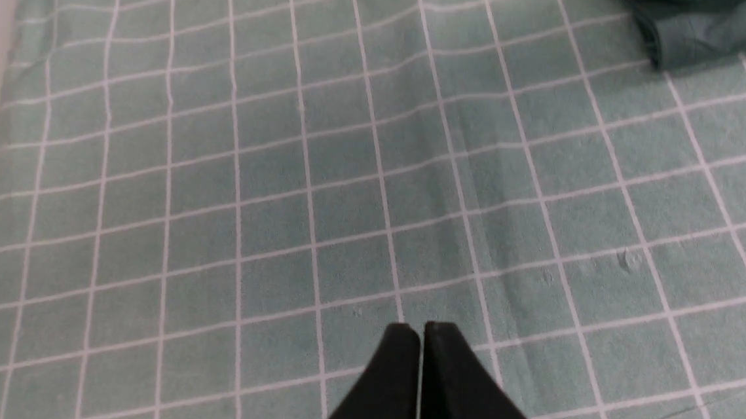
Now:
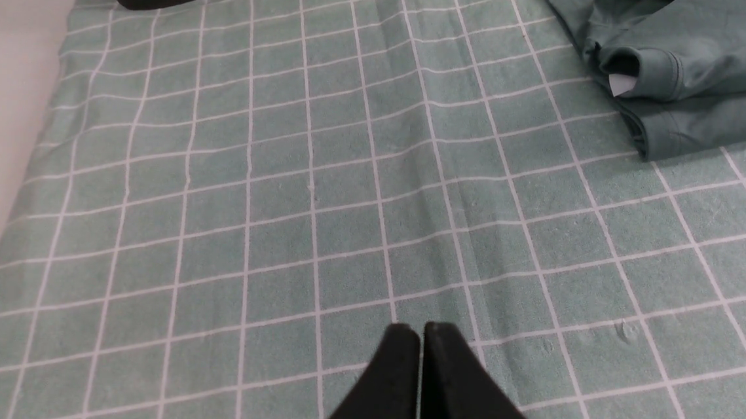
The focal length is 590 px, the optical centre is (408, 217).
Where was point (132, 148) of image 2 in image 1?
[109, 67]
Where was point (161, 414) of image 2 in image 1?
[161, 351]
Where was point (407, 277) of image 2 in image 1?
[403, 207]
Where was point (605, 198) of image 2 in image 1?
[613, 115]
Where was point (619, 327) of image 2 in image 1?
[621, 256]
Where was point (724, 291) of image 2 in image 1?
[732, 216]
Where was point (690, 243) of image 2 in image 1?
[699, 164]
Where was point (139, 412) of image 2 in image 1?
[140, 348]
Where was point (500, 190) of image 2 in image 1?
[501, 109]
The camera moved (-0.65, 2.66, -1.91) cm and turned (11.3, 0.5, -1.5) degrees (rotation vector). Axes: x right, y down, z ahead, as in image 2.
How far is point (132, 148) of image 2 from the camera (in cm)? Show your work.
Same point in image 1: (109, 67)
Lens distortion: small
Corrected for the turn = (109, 67) rotated by (-11.3, -0.5, 1.5) degrees = (114, 179)
Shift in y = 179 - 148 = 31 px
Pixels from centre = 179 - 217 = -38 px
Depth = (focal length · move down - pixels from centre · move ahead) / shift = (590 · 2.66 - (-38) · (-1.91)) / 31 = (1569.4 - 72.58) / 31 = 1496.82 / 31 = 48.3 cm
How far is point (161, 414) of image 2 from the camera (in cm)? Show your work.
Same point in image 1: (161, 351)
Lens distortion: small
Corrected for the turn = (161, 351) rotated by (-11.3, -0.5, 1.5) degrees = (133, 474)
Shift in y = 474 - 414 = 60 px
Pixels from centre = 474 - 217 = 257 px
Depth = (focal length · move down - pixels from centre · move ahead) / shift = (590 · 2.66 - 257 · (-1.91)) / 60 = (1569.4 - (-490.87)) / 60 = 2060.27 / 60 = 34.3 cm
